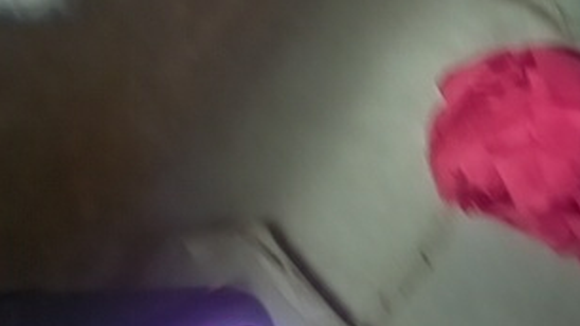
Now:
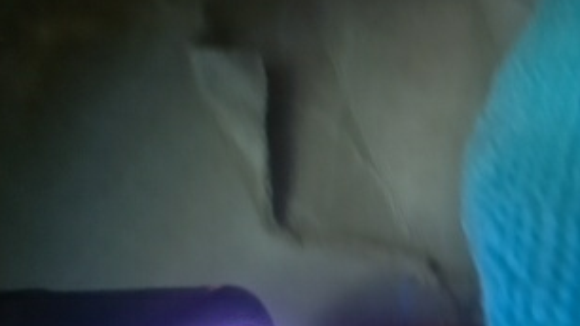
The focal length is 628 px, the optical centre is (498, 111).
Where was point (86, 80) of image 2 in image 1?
out of view
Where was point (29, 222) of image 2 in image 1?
out of view
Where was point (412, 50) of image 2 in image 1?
out of view
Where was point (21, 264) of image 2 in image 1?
out of view
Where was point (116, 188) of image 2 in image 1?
out of view
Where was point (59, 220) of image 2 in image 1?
out of view
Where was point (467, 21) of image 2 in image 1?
out of view
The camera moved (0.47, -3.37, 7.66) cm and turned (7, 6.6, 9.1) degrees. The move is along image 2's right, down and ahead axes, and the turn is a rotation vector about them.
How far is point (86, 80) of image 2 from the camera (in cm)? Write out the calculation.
Same point in image 1: out of view, so can't triangulate
Estimated depth ≈ 11.1 cm
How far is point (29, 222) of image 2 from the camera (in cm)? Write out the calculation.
Same point in image 1: out of view, so can't triangulate
Estimated depth ≈ 10.6 cm
